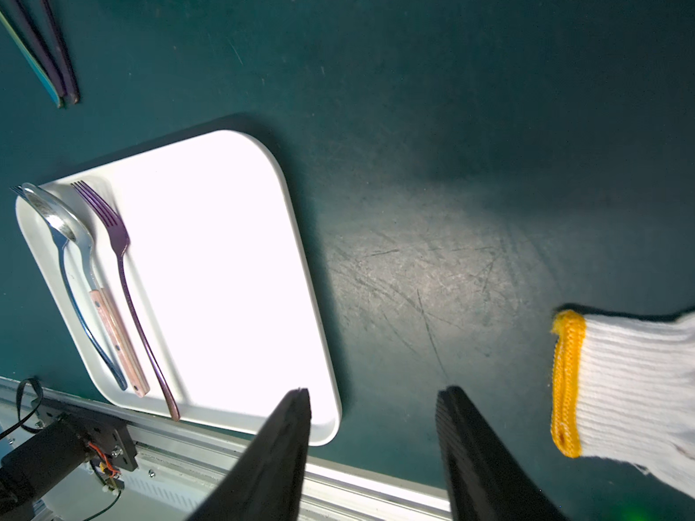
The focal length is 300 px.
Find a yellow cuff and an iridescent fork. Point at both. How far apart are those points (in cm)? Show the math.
Yellow cuff: at (570, 324), depth ≈ 14.7 cm
Iridescent fork: at (117, 233), depth ≈ 24.8 cm
Gap in the image plane ≈ 31.1 cm
Depth gap = 24.8 − 14.7 = 10.1 cm
Distance = √(gap in the image plane² + depth gap²) = √(31.1² + 10.1²) = 32.7 cm
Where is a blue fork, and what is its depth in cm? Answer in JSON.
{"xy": [61, 240], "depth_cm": 28.4}
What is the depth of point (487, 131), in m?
0.14
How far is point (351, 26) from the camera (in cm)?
14.9
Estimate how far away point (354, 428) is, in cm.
22.8
